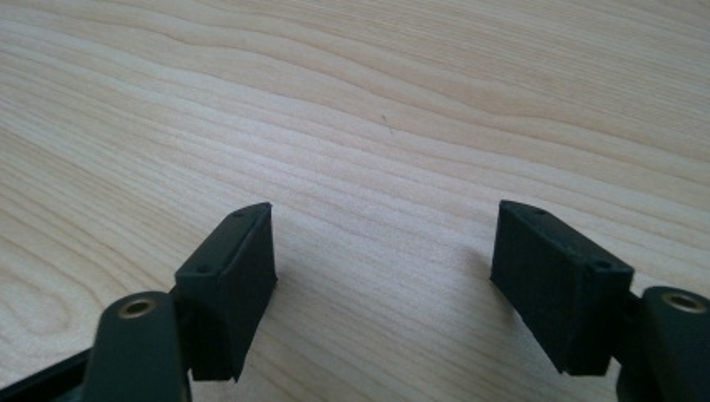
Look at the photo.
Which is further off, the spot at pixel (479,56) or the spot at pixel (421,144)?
the spot at pixel (479,56)
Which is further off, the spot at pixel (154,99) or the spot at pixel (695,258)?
the spot at pixel (154,99)
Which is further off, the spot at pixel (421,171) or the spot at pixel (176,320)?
the spot at pixel (421,171)
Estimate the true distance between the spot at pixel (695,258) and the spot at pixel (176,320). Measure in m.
0.169 m
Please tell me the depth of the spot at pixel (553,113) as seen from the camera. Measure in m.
0.164 m
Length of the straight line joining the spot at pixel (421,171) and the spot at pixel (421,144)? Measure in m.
0.014 m
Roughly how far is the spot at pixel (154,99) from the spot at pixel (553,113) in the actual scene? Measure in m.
0.185 m
